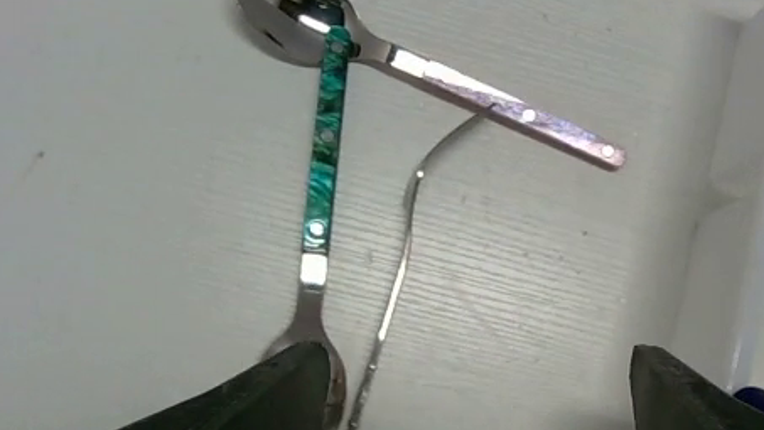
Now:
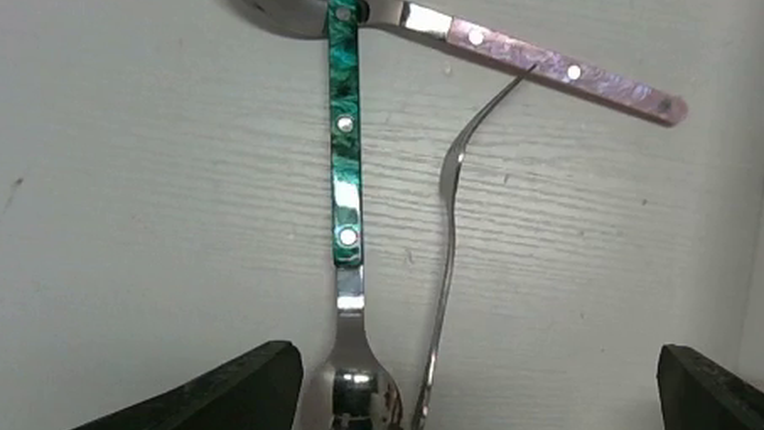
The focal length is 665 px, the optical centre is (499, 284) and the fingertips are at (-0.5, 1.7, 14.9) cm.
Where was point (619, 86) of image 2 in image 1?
[568, 131]
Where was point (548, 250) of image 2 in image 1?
[495, 265]
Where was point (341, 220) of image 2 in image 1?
[312, 215]
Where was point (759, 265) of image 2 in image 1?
[685, 300]
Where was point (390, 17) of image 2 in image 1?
[378, 56]
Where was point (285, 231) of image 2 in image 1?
[263, 222]
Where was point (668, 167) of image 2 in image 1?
[608, 206]
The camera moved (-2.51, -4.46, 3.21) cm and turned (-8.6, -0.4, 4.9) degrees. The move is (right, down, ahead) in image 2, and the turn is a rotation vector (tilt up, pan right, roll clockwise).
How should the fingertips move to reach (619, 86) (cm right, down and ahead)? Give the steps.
Same point in image 1: (568, 131)
Lens distortion: small
Without the rotation = (568, 131) rotated by (8.6, 0.4, -4.9) degrees = (558, 15)
Disparity in y = 15 − 86 = -71 px
Pixels from centre = 15 − 284 = -269 px
Depth = (focal length × move down − pixels from centre × move ahead) ÷ disparity = (665 × (-4.46) − (-269) × 3.21) ÷ (-71) = (-2965.9 − (-863.49)) ÷ (-71) = -2102.41 ÷ (-71) = 29.6 cm
Right of the camera = (x − centre x) × depth ÷ focal length = (619 − 499) × 29.6 ÷ 665 = 5.3 cm
Down from the camera = (y − centre y) × depth ÷ focal length = (86 − 284) × 29.6 ÷ 665 = -8.8 cm
From the fingertips = (right, down, depth) − fingertips = (5.3, -8.8, 29.6) − (-0.5, 1.7, 14.9) = (5.8, -10.5, 14.7) cm
Between the fingers? no
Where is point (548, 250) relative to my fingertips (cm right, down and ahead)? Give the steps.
Same point in image 1: (495, 265)
Lens distortion: small
Without the rotation = (495, 265) rotated by (8.6, 0.4, -4.9) degrees = (494, 164)
Disparity in y = 164 − 250 = -86 px
Pixels from centre = 164 − 284 = -120 px
Depth = (focal length × move down − pixels from centre × move ahead) ÷ disparity = (665 × (-4.46) − (-120) × 3.21) ÷ (-86) = (-2965.9 − (-385.2)) ÷ (-86) = -2580.7 ÷ (-86) = 30.0 cm
Right of the camera = (x − centre x) × depth ÷ focal length = (548 − 499) × 30.0 ÷ 665 = 2.2 cm
Down from the camera = (y − centre y) × depth ÷ focal length = (250 − 284) × 30.0 ÷ 665 = -1.5 cm
From the fingertips = (right, down, depth) − fingertips = (2.2, -1.5, 30.0) − (-0.5, 1.7, 14.9) = (2.7, -3.2, 15.1) cm
Between the fingers? no
